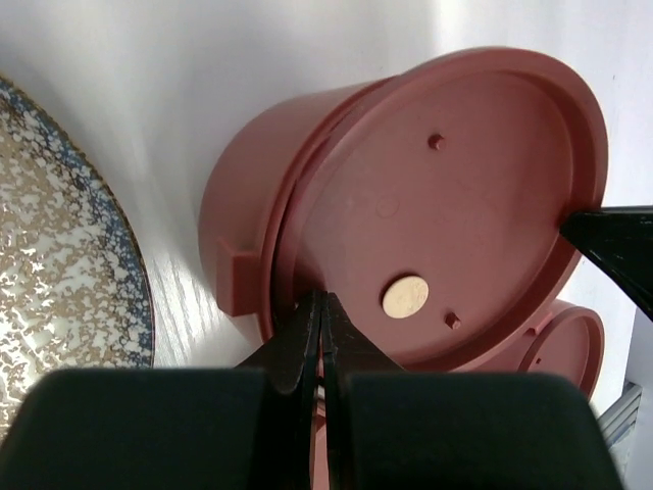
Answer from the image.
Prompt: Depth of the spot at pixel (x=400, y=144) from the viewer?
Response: ~5.6 inches

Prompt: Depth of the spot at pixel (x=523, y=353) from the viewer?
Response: ~11.7 inches

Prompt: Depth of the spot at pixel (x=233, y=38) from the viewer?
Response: ~7.5 inches

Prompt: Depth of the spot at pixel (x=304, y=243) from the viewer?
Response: ~5.5 inches

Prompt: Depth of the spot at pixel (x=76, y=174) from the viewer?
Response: ~6.0 inches

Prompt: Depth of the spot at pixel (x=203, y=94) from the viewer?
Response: ~7.5 inches

